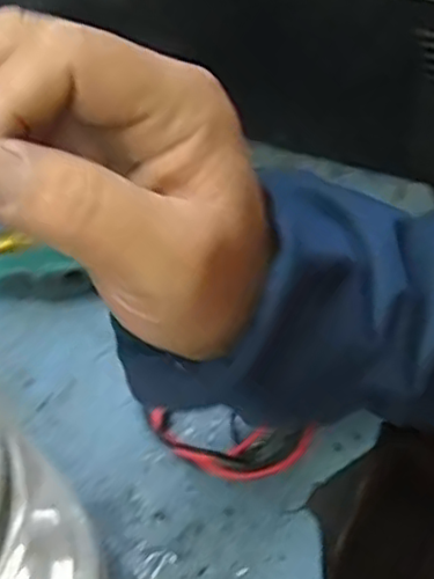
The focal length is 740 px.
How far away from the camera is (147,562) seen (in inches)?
14.80

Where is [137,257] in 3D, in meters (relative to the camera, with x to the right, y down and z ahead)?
(-0.022, -0.009, 0.207)

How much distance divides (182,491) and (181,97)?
0.239 m

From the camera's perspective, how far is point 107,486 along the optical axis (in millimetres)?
403

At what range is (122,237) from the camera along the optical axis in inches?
7.97

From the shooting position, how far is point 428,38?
1.324 ft

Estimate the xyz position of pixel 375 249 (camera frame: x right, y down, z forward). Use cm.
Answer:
(6.2, -1.5, 28.4)

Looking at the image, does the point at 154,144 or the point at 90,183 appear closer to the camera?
the point at 90,183

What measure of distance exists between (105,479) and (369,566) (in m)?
0.299

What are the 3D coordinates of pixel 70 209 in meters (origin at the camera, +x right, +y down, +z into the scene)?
(-0.038, -0.021, 0.198)

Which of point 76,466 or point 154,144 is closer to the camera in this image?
point 154,144

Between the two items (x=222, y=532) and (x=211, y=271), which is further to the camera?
(x=222, y=532)

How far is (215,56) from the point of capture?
1.623ft

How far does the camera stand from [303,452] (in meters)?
0.395

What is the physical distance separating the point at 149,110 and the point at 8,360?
0.897 feet

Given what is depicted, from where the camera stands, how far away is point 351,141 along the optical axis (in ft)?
1.600

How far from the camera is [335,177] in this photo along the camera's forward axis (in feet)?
1.675

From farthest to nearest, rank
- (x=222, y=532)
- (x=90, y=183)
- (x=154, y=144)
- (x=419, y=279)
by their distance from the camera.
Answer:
(x=222, y=532), (x=419, y=279), (x=154, y=144), (x=90, y=183)

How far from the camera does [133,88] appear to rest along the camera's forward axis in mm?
212

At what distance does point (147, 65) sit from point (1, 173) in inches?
2.05

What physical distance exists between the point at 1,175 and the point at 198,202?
5.6 centimetres

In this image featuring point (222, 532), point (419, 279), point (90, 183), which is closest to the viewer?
point (90, 183)

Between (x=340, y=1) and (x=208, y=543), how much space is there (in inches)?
11.76
